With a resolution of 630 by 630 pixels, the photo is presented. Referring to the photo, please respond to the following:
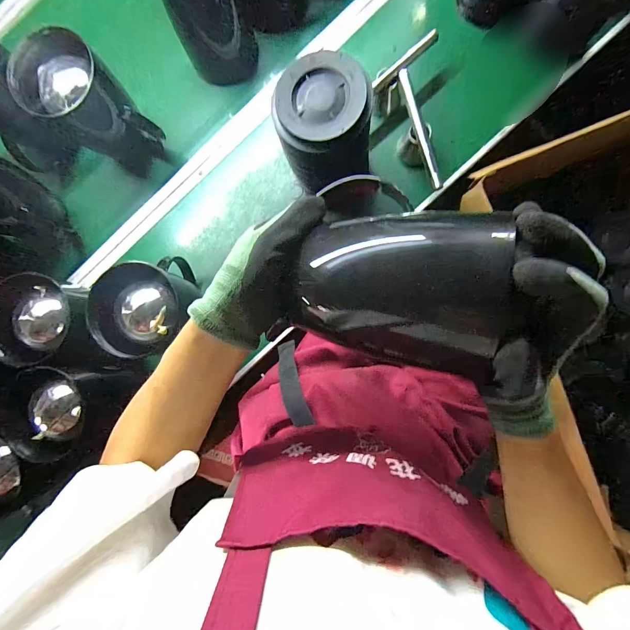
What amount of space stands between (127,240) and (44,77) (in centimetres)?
25.7

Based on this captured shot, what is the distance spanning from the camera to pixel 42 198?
602 millimetres

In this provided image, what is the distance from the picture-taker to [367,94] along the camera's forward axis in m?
0.388

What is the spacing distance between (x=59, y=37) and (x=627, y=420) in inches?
48.36

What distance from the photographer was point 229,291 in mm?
257

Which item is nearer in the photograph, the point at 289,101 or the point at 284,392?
the point at 289,101

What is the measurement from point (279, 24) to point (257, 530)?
0.782m

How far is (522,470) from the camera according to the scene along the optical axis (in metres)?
0.291

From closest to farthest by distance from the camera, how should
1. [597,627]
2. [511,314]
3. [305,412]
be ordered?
[511,314]
[597,627]
[305,412]

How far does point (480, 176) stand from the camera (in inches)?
22.73

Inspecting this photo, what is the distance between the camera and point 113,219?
2.238 feet

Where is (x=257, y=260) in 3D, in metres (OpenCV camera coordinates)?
(-0.045, -0.042, 0.254)

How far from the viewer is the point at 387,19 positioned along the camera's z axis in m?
0.609

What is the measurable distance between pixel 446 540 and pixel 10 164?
791 millimetres

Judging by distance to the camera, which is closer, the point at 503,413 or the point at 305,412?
the point at 503,413

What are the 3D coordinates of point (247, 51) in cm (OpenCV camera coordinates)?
(-12.5, -48.6, 60.5)

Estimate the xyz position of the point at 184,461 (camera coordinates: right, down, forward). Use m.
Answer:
(-0.112, 0.126, 0.276)

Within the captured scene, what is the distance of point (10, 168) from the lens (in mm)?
545

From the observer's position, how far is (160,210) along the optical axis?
631 millimetres

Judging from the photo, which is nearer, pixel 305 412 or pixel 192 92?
pixel 305 412

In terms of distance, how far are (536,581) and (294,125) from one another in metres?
0.489

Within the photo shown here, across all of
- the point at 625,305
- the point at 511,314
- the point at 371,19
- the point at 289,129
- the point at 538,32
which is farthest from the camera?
the point at 625,305

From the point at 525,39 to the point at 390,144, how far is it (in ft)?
0.883
